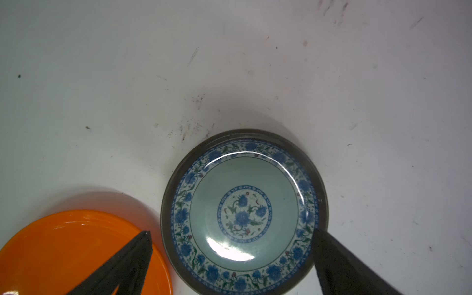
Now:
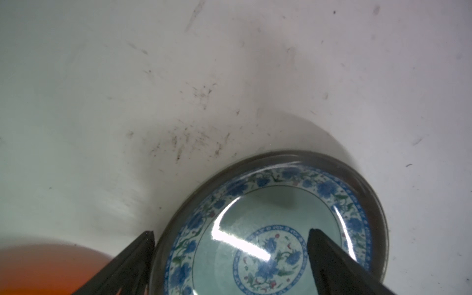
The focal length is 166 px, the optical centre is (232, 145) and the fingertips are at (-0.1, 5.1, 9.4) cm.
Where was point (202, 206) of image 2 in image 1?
[194, 168]
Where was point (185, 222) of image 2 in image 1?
[183, 177]
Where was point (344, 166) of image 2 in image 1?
[287, 141]
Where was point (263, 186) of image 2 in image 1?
[234, 157]
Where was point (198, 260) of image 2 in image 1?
[193, 208]
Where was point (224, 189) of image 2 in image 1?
[207, 157]
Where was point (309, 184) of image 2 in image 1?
[266, 156]
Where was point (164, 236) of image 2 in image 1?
[171, 185]
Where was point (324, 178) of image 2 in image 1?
[274, 150]
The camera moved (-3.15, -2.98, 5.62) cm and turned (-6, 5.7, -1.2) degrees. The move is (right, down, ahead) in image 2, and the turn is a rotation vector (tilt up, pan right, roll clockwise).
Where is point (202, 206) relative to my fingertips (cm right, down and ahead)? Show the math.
Match in image 1: (194, 168)
Lens distortion: small
Without the rotation = (194, 168) rotated by (6, -5.7, 1.2) degrees = (176, 150)
Disparity in y = 150 - 206 = -56 px
Pixels from centre = 150 - 145 = 5 px
Depth = (focal length * move down - pixels from centre * move ahead) / disparity = (166 * (-2.98) - 5 * 5.62) / (-56) = (-494.68 - 28.1) / (-56) = -522.78 / (-56) = 9.3 cm
Right of the camera ~ -1.7 cm
Down from the camera ~ 3.2 cm
From the fingertips = (right, down, depth) - fingertips = (-1.7, 3.2, 9.3) - (-0.1, 5.1, 9.4) = (-1.6, -1.9, -0.1) cm
Is that point where the fingertips would close? maybe
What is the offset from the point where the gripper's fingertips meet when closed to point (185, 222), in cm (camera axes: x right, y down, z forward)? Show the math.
Match in image 1: (183, 177)
Lens distortion: small
Without the rotation = (183, 177) rotated by (6, -5.7, 1.2) degrees = (165, 159)
Disparity in y = 159 - 222 = -63 px
Pixels from centre = 159 - 145 = 14 px
Depth = (focal length * move down - pixels from centre * move ahead) / disparity = (166 * (-2.98) - 14 * 5.62) / (-63) = (-494.68 - 78.68) / (-63) = -573.36 / (-63) = 9.1 cm
Right of the camera ~ -2.6 cm
Down from the camera ~ 4.0 cm
From the fingertips = (right, down, depth) - fingertips = (-2.6, 4.0, 9.1) - (-0.1, 5.1, 9.4) = (-2.5, -1.1, -0.3) cm
Is that point where the fingertips would close? maybe
